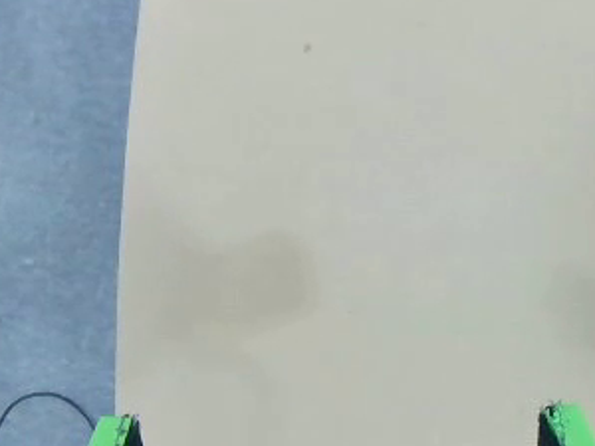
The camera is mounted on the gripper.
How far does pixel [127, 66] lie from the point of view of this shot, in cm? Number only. 119.0
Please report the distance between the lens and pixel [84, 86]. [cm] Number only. 119.2
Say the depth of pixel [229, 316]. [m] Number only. 0.333
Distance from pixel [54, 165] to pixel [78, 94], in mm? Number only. 129
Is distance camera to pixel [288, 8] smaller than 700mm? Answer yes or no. Yes.
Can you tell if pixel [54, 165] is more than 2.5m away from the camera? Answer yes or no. No.
